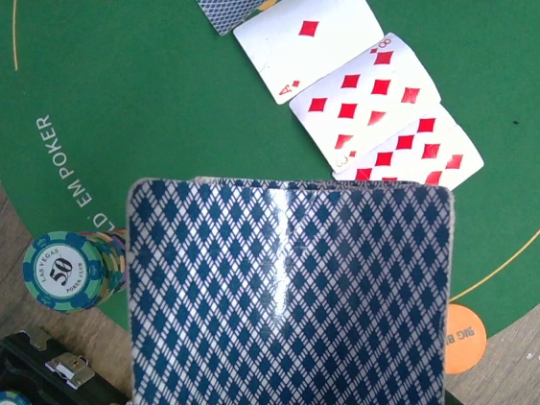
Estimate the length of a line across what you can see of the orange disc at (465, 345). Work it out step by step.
True size ~ 4.4 cm
Edge pixels: (464, 371), (468, 308)
Size in pixels = sqrt((468 - 464)**2 + (371 - 308)**2) = 63 px
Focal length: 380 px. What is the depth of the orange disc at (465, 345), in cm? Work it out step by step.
Distance from the camera = focal length * true size / size in pixels = 380 * 4.4 / 63 = 26.5 cm
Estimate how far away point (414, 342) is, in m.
0.06
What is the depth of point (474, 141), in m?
0.25
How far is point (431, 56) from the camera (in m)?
0.25
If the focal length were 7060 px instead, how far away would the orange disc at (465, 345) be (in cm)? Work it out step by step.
Distance from the camera = focal length * true size / size in pixels = 7060 * 4.4 / 63 = 493.1 cm
